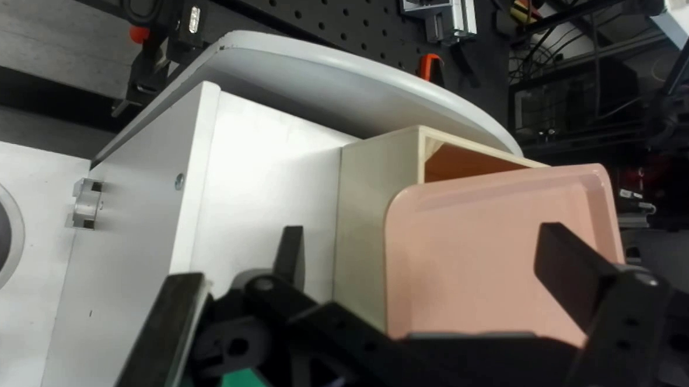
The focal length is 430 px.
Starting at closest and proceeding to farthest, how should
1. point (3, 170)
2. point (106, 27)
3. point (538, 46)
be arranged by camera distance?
1. point (3, 170)
2. point (106, 27)
3. point (538, 46)

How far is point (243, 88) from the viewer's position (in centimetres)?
24.1

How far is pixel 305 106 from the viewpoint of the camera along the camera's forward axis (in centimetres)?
25.1

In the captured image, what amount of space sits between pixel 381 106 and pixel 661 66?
192.1cm

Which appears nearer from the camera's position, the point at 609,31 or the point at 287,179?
the point at 287,179

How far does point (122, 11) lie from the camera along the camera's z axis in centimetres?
30.0

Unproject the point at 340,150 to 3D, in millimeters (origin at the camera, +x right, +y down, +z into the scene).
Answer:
(-2, -25, 249)

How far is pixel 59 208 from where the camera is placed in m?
0.480

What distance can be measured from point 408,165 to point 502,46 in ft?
1.552

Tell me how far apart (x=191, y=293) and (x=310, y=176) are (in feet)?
0.438

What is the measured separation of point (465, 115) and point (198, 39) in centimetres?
18.1

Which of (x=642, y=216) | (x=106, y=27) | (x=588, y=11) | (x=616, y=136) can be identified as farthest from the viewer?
(x=642, y=216)

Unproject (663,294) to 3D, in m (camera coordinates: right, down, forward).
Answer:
(0.081, 0.026, 0.109)

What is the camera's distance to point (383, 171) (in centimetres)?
21.6

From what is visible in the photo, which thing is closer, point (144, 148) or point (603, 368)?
point (603, 368)

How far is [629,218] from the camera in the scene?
1.279 m

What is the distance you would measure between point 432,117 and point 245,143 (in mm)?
103

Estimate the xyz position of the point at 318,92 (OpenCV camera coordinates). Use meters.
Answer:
(-0.014, -0.055, 0.232)

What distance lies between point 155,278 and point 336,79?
12.8 centimetres

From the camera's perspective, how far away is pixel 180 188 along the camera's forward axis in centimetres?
19.3

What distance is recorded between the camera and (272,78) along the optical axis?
0.223 m

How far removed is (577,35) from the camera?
1867 mm
